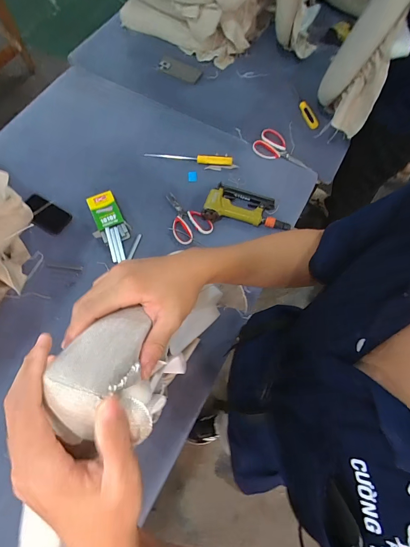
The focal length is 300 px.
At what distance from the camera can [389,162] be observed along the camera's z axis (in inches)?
43.79

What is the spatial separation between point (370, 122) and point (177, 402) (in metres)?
1.02

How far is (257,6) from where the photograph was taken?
107.3cm

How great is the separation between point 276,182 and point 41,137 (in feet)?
2.55

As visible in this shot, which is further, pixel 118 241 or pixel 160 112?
pixel 160 112

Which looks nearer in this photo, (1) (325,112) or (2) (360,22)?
(2) (360,22)

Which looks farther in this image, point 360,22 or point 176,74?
point 176,74

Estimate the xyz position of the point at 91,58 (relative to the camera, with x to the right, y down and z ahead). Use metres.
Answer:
(-0.426, -0.808, 1.133)

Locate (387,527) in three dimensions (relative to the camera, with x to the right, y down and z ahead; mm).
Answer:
(116, 162, 192)

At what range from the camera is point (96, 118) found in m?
1.02

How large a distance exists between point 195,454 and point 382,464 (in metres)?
1.34

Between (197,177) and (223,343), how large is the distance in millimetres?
528

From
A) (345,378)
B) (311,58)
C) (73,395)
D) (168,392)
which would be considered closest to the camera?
(73,395)

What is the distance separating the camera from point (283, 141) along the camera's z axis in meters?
1.00

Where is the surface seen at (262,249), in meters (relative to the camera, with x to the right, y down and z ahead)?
(0.079, -0.032, 0.415)

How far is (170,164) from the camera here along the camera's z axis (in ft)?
3.20

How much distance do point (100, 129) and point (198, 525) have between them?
5.296ft

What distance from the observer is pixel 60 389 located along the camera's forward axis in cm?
21.2

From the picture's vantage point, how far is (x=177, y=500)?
52.13 inches

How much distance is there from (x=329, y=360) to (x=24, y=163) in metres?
1.05

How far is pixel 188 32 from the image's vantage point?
1.07 m

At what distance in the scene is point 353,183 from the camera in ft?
3.88

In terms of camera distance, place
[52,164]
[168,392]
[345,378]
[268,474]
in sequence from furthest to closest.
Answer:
[52,164] > [168,392] > [268,474] > [345,378]
